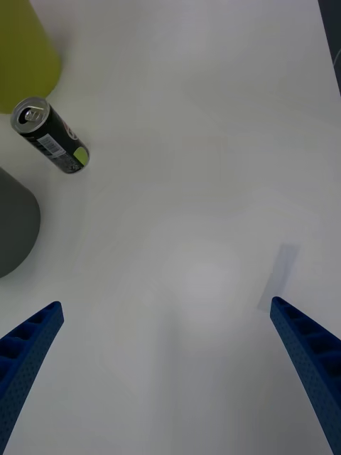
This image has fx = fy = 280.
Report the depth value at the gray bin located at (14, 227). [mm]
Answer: 358 mm.
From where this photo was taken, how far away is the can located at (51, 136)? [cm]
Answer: 34.1 cm.
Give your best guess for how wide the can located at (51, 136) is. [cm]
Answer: 5.1 cm.
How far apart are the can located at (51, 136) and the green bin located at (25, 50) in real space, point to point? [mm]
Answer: 181 mm.
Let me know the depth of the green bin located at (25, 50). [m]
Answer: 0.411 m.
